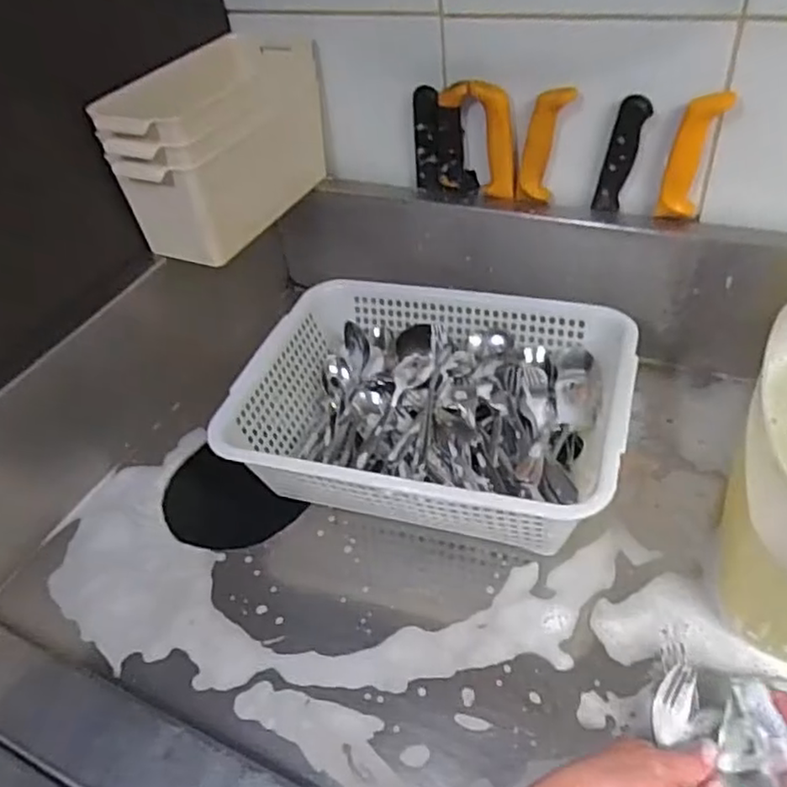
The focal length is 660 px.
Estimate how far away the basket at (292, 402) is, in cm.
74.1
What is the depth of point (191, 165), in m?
0.750
